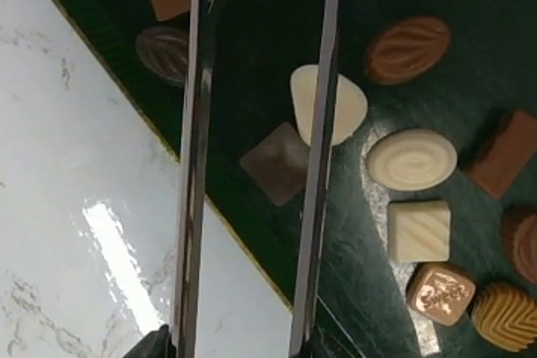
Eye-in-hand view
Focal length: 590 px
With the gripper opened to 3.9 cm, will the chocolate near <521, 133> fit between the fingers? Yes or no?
Yes
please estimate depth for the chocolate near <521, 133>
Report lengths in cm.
24 cm
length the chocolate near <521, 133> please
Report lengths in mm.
34 mm
